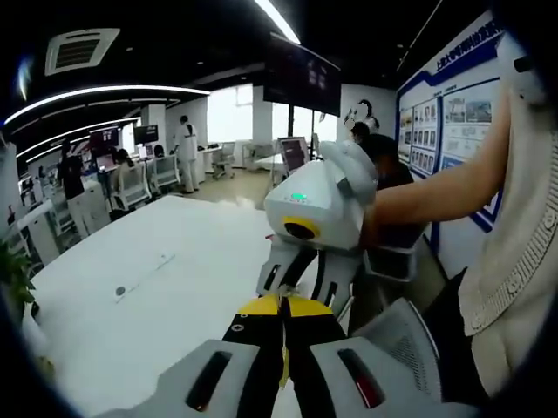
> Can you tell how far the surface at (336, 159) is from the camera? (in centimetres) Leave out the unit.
12.4
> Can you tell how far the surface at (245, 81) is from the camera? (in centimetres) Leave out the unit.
417.0
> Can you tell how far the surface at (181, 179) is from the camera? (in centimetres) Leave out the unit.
332.2
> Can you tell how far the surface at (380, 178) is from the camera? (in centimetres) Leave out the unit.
84.1
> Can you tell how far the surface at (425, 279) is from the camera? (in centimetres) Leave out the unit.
131.4
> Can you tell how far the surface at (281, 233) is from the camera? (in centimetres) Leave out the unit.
15.5
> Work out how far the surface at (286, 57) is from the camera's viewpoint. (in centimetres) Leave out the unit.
62.3
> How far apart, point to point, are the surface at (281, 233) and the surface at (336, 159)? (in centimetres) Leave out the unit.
7.5
